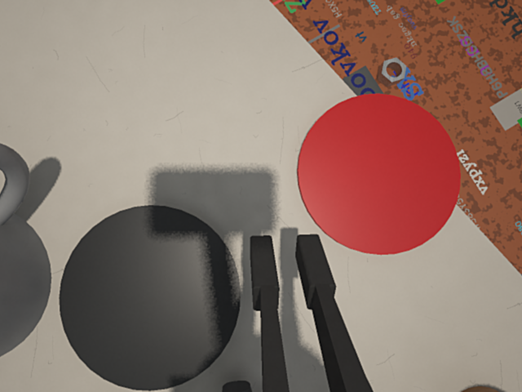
### How far away from the viewer does the coaster at (379, 174) sit?
A: 6.9 centimeters B: 30.5 centimeters C: 11.3 centimeters D: 18.6 centimeters
D: 18.6 centimeters

### Depth to the nut at (395, 67), please.
A: 19.4 centimeters B: 13.7 centimeters
A: 19.4 centimeters

### Could you check if point (267, 115) is closer to the camera than 30 centimeters?
A: No B: Yes
B: Yes

### What distance is point (144, 287) from the camera at?
A: 16.8 centimeters B: 32.9 centimeters
A: 16.8 centimeters

### Less than 10 centimeters between the lens and point (139, 25)?
A: No B: Yes
A: No

### How far away from the viewer does point (473, 18) sit?
A: 20.5 centimeters B: 39.7 centimeters
A: 20.5 centimeters

### what's the real distance the coaster at (379, 174) to point (487, 164)
A: 6.5 centimeters B: 9.9 centimeters C: 15.2 centimeters
A: 6.5 centimeters

### What distance is point (315, 170) from the camera at?
A: 4.0 centimeters B: 8.5 centimeters C: 18.3 centimeters D: 1.9 centimeters
C: 18.3 centimeters

